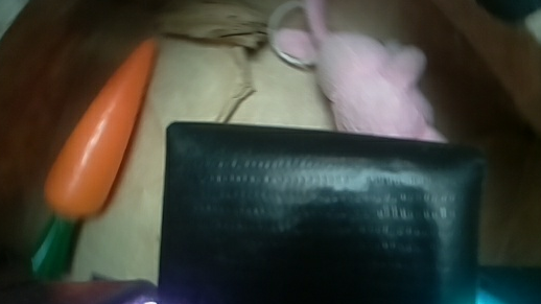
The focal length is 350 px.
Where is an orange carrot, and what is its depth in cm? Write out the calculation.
Pixel: (81, 174)
Edges: (64, 216), (136, 48)
Apparent size = √((136 - 64)² + (216 - 48)²) = 183 px
Physical size ≈ 9.4 cm
Depth = focal length × physical size / apparent size = 350 × 9.4 / 183 = 18.0 cm
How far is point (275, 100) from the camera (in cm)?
18.4
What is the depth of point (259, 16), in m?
0.172
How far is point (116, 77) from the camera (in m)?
0.173
